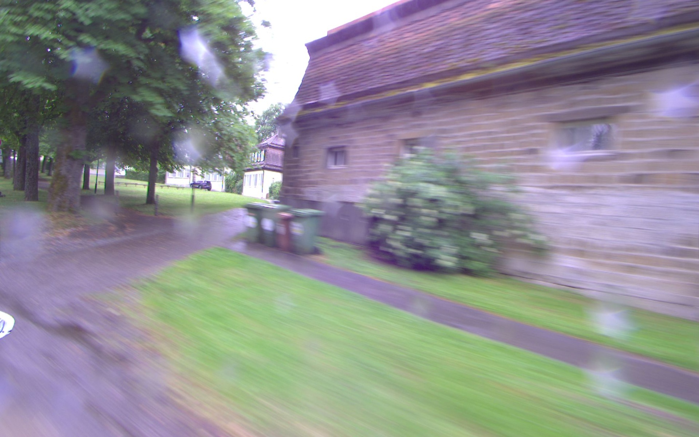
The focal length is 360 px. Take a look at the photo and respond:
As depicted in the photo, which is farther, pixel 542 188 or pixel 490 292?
pixel 542 188

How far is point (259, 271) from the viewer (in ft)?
22.5

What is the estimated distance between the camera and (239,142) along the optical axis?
833 inches

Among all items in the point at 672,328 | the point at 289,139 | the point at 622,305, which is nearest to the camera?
the point at 672,328

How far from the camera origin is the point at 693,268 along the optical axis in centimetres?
590

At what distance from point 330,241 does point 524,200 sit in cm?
541

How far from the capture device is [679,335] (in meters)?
4.81

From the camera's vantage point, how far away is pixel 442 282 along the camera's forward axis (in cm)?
693

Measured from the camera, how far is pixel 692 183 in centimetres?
594

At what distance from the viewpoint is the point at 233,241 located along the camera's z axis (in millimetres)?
10136

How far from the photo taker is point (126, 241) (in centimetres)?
930

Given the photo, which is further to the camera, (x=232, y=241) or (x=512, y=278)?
(x=232, y=241)

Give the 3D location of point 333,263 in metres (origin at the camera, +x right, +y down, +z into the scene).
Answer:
(-0.39, 0.75, 7.97)

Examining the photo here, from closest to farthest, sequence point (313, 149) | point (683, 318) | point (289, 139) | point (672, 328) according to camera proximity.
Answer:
point (672, 328)
point (683, 318)
point (313, 149)
point (289, 139)

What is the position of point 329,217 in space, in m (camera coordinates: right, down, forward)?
(-0.68, -0.31, 11.09)

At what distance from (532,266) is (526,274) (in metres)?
0.22

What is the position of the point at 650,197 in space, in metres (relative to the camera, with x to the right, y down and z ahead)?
(5.25, -0.52, 6.29)

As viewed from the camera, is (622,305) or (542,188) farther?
(542,188)

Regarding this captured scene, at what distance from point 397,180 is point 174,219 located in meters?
10.1

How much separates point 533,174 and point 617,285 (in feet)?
8.43

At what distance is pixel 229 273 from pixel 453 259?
4.46 meters

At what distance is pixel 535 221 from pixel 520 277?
4.11ft

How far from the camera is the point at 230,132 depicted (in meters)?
18.7
